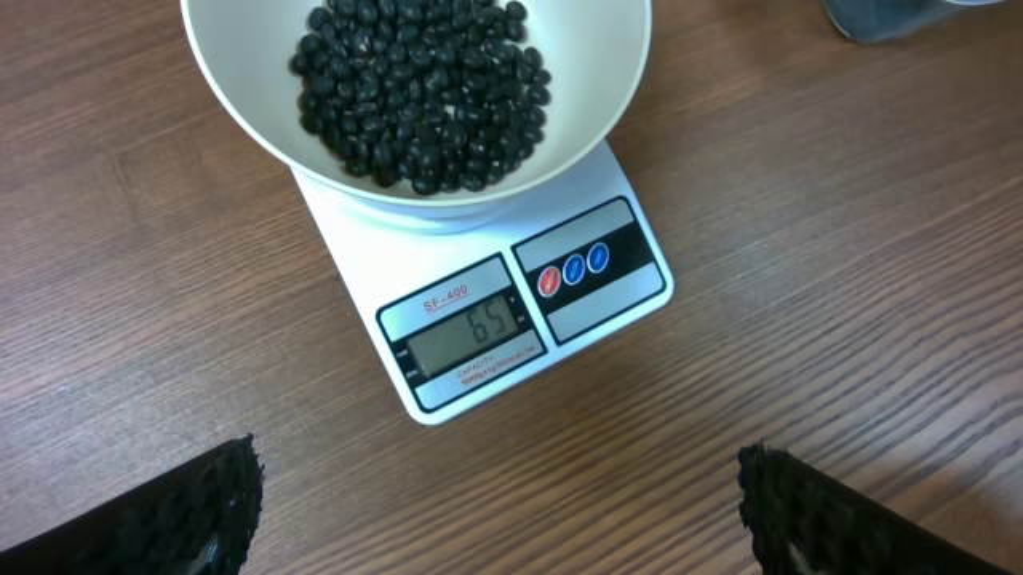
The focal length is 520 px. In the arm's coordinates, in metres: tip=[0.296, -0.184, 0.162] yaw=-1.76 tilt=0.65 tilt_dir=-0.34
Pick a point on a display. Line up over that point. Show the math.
Display: pixel (481, 326)
Going straight down, the gripper lands at: (470, 414)
Error right in the image ≈ 0.004 m
Error up in the image ≈ 0.043 m
Image right, in the arm's axes = (cos(yaw), sin(yaw)) = (cos(-1.76), sin(-1.76)) = (-0.188, -0.982)
Image up, in the arm's axes = (-sin(yaw), cos(yaw)) = (0.982, -0.188)
Move = error right · image right + error up · image up = 0.004 · (-0.188, -0.982) + 0.043 · (0.982, -0.188) = (0.041, -0.012) m
Goal = tip + move = (0.296, -0.184) + (0.041, -0.012) = (0.337, -0.196) m
Distance to move = √(0.041² + (-0.012)²) = 0.043 m
Lined up before the move (within 0.02 m)? 0.043 ≥ 0.02, so no
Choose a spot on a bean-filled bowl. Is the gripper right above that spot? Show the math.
Bean-filled bowl: pixel (432, 104)
Going straight down, the gripper lands at: (470, 414)
Error right in the image ≈ -0.023 m
Error up in the image ≈ 0.142 m
Image right, in the arm's axes = (cos(yaw), sin(yaw)) = (cos(-1.76), sin(-1.76)) = (-0.188, -0.982)
Image up, in the arm's axes = (-sin(yaw), cos(yaw)) = (0.982, -0.188)
Move = error right · image right + error up · image up = -0.023 · (-0.188, -0.982) + 0.142 · (0.982, -0.188) = (0.144, -0.004) m
Goal = tip + move = (0.296, -0.184) + (0.144, -0.004) = (0.440, -0.188) m
Distance to move = √(0.144² + (-0.004)²) = 0.144 m
Lined up (within 0.02 m)? 0.144 ≥ 0.02, so no
